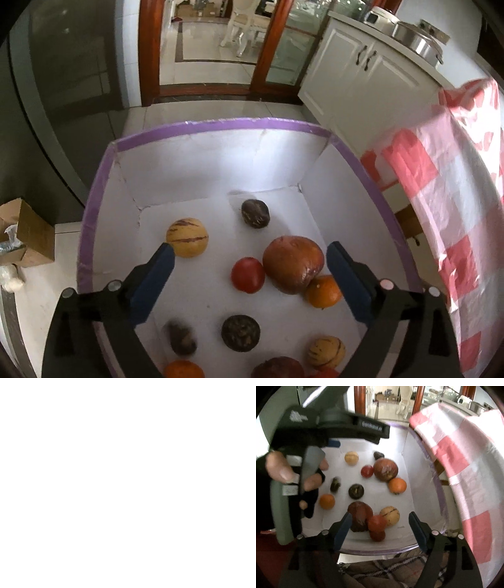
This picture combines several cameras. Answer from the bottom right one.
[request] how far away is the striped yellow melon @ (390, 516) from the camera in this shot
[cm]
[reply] 18.7 cm
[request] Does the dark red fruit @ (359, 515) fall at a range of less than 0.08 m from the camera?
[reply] No
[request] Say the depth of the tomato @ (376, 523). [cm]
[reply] 16.0 cm
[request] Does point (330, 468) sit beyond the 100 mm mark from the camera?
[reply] Yes
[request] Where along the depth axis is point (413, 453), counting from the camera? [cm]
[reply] 23.9 cm
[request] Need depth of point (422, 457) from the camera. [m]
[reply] 0.195 m
